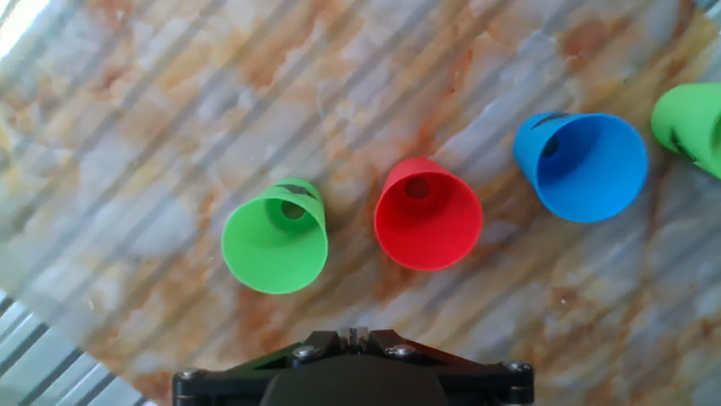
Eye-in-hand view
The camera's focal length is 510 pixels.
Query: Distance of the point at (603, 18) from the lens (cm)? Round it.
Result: ~40 cm.
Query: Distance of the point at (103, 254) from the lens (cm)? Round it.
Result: ~46 cm.
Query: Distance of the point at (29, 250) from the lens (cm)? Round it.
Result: ~46 cm.
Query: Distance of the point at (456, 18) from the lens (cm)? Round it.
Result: ~41 cm.
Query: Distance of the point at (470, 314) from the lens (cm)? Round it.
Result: ~48 cm.
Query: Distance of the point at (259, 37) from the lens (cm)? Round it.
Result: ~41 cm.
